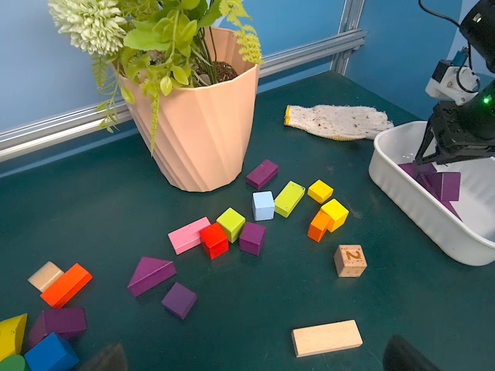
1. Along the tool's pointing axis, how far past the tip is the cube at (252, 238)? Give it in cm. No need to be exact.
around 22 centimetres
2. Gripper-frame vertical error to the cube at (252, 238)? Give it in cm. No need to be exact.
down by 11 centimetres
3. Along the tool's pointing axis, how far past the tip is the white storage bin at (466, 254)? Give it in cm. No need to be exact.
around 22 centimetres
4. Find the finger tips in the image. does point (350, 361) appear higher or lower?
lower
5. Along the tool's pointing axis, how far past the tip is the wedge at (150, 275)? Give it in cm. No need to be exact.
around 18 centimetres
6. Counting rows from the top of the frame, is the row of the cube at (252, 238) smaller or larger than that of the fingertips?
smaller
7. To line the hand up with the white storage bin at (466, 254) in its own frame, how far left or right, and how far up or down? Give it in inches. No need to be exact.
right by 11 inches, down by 5 inches
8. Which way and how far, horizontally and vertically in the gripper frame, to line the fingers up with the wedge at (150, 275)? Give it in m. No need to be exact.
left by 0.12 metres, down by 0.13 metres
